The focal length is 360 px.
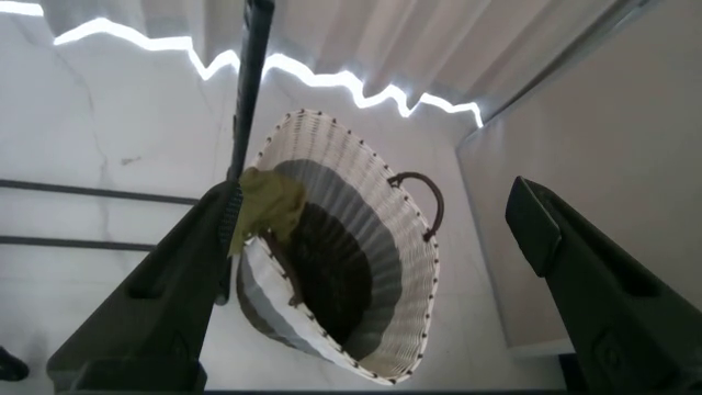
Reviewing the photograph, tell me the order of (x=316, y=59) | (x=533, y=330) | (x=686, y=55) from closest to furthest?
(x=686, y=55)
(x=533, y=330)
(x=316, y=59)

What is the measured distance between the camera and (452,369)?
1049 millimetres

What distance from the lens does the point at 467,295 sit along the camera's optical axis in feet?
3.841

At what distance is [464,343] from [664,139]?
2.518 feet

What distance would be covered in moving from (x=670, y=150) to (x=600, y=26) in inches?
21.37

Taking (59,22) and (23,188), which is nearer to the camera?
(23,188)

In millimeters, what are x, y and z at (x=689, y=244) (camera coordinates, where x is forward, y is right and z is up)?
(773, 772, -106)

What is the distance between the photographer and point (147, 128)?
3.427 ft

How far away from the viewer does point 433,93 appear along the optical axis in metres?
1.448

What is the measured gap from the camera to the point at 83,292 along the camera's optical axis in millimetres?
825

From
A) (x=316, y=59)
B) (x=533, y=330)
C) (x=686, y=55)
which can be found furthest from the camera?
(x=316, y=59)

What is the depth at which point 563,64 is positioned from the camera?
3.843ft

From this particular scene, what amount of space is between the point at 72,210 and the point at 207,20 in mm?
674

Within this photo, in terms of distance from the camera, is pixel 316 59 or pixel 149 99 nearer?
pixel 149 99

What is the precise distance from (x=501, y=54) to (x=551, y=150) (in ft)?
1.326

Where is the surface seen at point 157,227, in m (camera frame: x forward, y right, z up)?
(0.940, -0.511, -0.082)

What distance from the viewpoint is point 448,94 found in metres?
1.452

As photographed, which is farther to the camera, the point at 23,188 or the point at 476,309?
the point at 476,309

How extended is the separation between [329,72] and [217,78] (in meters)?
0.410

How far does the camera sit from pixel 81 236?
0.872 metres

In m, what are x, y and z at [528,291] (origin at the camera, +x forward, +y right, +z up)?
(1.101, 0.574, -0.298)

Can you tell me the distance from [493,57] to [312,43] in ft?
2.150

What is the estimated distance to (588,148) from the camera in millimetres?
998
